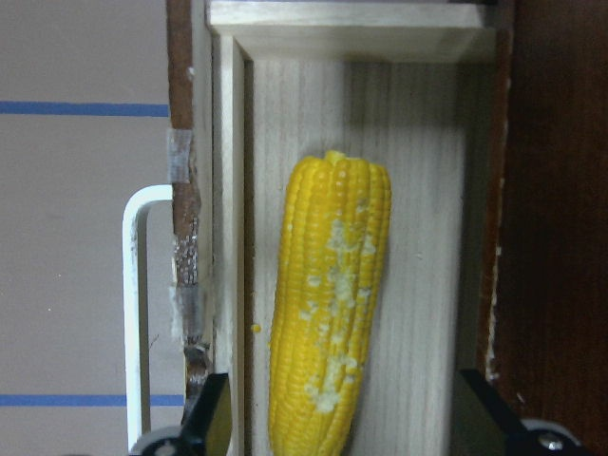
<question>If the hand keeps moving straight where it points, how far until the fingertips are level with the white metal handle seen at 140,203 (metres)? A rough figure will do. Use a full sentence.</question>
<answer>Counting only the direction the gripper points, the white metal handle seen at 140,203 is ahead of the jaw tips by 0.05 meters.</answer>
<question>Figure out whether the white metal handle seen at 140,203 lies left or right of the hand. Use a full sentence.</question>
<answer>From the hand's current position, the white metal handle seen at 140,203 is to the left.</answer>
<question>Given the wrist camera frame, should the end effector be moved up or down to point directly at the white metal handle seen at 140,203? Use a full sentence.</question>
<answer>In the camera picture, the vertical way to aim at the white metal handle seen at 140,203 is up.</answer>
